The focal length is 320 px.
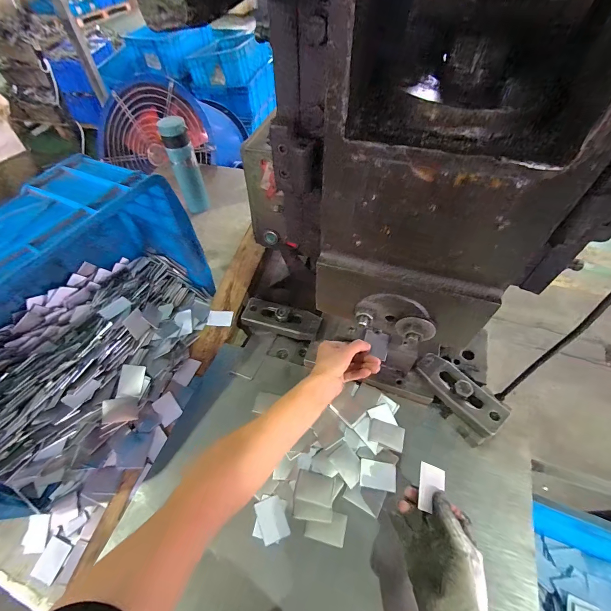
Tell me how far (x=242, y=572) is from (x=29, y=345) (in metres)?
0.450

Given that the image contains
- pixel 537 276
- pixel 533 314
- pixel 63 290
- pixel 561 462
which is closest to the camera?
pixel 537 276

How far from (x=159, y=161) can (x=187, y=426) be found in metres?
1.008

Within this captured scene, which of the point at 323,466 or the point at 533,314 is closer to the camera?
the point at 323,466

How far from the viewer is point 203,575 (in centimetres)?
36.4

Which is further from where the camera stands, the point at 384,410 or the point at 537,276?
the point at 384,410

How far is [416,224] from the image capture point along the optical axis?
0.252 metres

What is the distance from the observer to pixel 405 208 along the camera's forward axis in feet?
0.802

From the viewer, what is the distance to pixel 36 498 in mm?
437

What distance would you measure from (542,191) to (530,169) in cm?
1.9

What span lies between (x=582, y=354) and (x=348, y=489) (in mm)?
1641

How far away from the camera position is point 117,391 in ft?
1.586

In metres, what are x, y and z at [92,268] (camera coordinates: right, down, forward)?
(-0.386, -0.067, 0.557)

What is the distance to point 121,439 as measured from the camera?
1.543 ft

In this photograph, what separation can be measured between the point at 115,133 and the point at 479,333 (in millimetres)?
1251

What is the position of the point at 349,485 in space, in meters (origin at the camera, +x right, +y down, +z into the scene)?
(0.058, 0.241, 0.417)

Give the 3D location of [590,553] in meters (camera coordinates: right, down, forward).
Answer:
(0.459, 0.402, 0.517)

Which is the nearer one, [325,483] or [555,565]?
[325,483]

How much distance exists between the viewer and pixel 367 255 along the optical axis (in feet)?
0.957

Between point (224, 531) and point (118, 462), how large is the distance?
0.634 feet

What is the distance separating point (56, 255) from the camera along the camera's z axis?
0.483 metres

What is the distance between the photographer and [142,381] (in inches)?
19.55

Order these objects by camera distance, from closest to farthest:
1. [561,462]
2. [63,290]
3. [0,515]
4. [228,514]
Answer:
[228,514], [0,515], [63,290], [561,462]
